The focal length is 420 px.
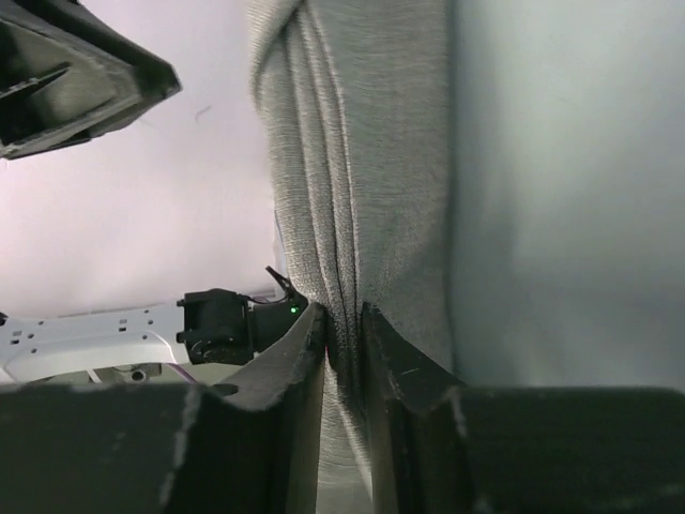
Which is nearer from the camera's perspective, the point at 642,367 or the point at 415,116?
the point at 642,367

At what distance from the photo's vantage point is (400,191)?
0.527 ft

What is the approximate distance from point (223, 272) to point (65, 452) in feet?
2.78

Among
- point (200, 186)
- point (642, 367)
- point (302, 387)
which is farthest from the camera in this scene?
point (200, 186)

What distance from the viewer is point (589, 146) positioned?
121 millimetres

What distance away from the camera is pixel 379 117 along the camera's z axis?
156mm

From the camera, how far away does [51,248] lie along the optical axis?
28.30 inches

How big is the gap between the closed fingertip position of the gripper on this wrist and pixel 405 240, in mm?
35

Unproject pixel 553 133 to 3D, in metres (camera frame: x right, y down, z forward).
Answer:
(0.066, -0.038, 0.134)

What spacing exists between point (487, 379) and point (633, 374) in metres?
0.07

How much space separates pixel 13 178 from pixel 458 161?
2.356ft

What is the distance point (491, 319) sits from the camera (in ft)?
0.58

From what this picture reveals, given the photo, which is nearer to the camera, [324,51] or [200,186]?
[324,51]

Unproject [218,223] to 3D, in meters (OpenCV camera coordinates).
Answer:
(-0.237, -0.056, 0.772)

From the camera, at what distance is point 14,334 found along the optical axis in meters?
0.45

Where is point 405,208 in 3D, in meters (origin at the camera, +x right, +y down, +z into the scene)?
(0.022, -0.017, 0.162)

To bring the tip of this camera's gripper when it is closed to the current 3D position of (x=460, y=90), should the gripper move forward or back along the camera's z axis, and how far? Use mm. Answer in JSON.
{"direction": "forward", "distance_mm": 32}

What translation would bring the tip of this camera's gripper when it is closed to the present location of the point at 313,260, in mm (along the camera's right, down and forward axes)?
(-11, -14, -7)

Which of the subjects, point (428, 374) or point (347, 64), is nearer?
point (428, 374)

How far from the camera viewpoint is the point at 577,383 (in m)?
0.13

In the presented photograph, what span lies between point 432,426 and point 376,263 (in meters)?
0.11

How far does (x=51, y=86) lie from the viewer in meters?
0.20

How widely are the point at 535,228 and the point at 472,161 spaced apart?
46mm

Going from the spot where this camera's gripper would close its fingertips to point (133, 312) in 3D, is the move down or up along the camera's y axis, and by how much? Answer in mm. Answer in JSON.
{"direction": "down", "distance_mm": 52}

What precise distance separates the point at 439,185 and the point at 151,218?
2.220ft

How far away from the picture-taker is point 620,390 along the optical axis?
35mm

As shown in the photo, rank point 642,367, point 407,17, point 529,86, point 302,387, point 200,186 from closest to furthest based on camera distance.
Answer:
point 302,387
point 642,367
point 529,86
point 407,17
point 200,186
